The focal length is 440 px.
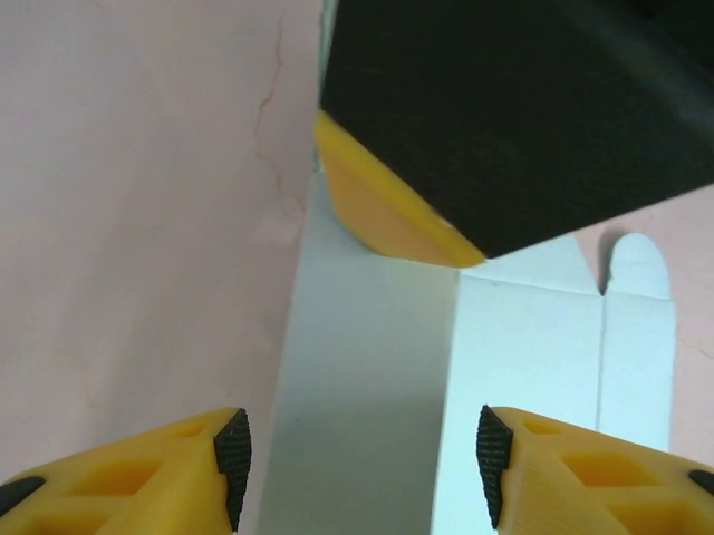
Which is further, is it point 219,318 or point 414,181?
point 219,318

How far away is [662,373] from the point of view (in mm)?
225

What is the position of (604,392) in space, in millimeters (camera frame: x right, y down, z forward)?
(124, 64, 219)

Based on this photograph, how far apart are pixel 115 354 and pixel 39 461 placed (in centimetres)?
5.1

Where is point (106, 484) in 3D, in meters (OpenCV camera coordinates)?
(-0.039, 0.034, 0.068)

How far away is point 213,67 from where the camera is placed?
21.3 centimetres

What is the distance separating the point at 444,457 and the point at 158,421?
130 mm

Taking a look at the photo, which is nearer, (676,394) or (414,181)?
(414,181)

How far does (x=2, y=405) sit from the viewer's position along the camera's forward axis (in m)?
0.18

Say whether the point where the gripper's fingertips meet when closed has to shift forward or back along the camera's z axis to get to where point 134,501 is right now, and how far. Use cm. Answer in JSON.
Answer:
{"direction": "back", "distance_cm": 3.6}

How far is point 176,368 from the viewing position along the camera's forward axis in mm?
194

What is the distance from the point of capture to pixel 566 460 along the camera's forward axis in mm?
69

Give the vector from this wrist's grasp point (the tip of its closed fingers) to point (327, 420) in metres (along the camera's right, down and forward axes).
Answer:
(-0.009, 0.001, 0.007)

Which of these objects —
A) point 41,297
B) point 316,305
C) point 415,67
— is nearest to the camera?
point 415,67

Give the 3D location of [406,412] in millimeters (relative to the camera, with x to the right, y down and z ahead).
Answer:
(12, 35, 106)

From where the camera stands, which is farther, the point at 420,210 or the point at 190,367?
the point at 190,367

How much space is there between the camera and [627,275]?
229mm

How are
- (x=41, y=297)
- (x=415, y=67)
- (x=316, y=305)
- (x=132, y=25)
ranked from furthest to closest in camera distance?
(x=132, y=25) → (x=41, y=297) → (x=316, y=305) → (x=415, y=67)

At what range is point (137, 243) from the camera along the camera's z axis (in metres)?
0.20

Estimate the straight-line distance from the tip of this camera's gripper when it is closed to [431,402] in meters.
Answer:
0.02

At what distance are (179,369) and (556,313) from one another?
0.18 metres

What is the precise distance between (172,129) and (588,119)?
202 millimetres

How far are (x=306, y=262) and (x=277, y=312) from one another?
3.87 inches

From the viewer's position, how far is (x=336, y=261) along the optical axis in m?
0.11

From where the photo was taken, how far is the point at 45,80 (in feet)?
0.66

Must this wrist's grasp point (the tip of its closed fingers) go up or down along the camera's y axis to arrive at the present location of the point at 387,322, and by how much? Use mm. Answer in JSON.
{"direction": "up", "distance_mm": 21}

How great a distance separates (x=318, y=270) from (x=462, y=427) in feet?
0.45
